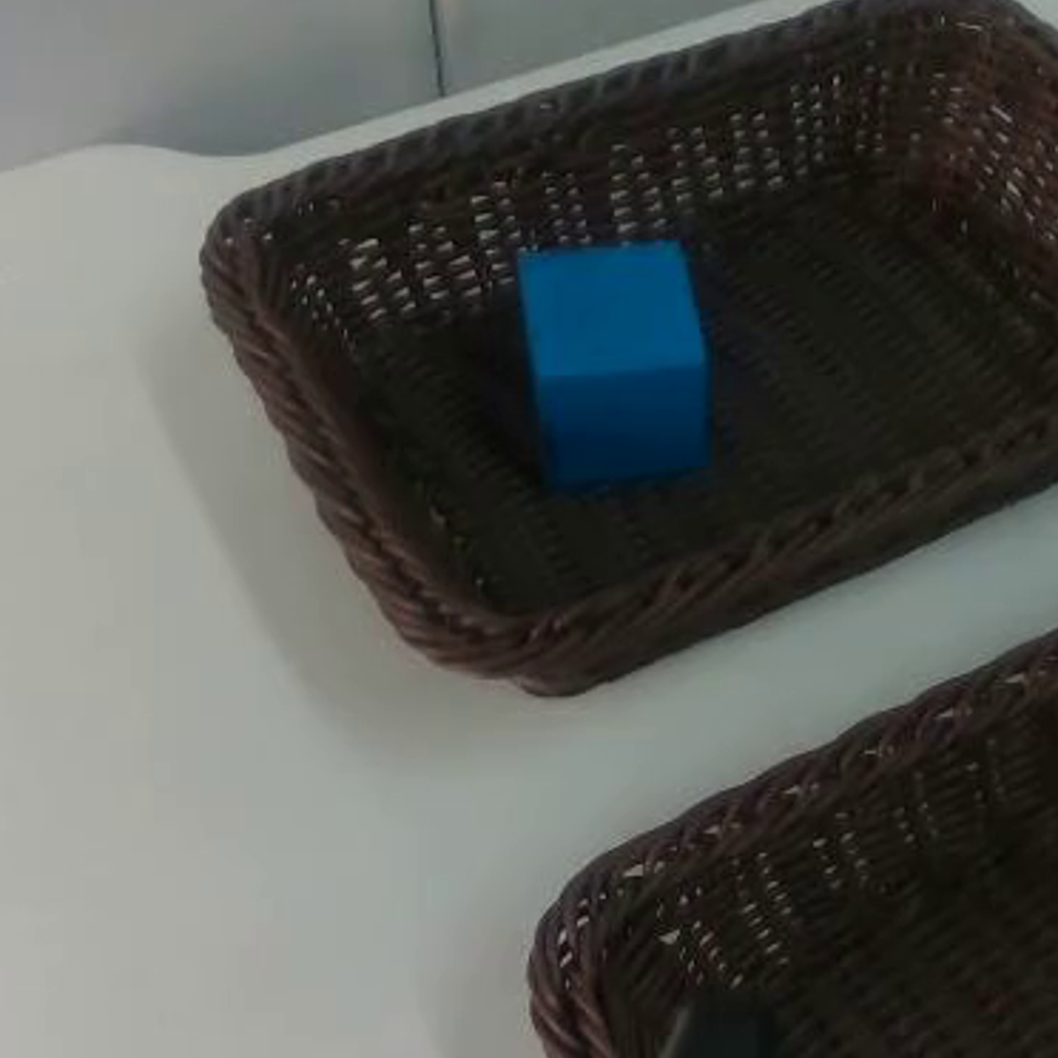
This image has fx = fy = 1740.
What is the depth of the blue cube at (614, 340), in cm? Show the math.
True size ≈ 7.1 cm
Edge pixels: (602, 244), (633, 481)
Size in pixels = √((633 − 602)² + (481 − 244)²) = 239 px
Distance from the camera = focal length × true size / size in pixels = 1740 × 7.1 / 239 = 51.7 cm
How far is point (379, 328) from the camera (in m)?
0.556
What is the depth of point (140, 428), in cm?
55.9
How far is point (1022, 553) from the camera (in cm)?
55.5
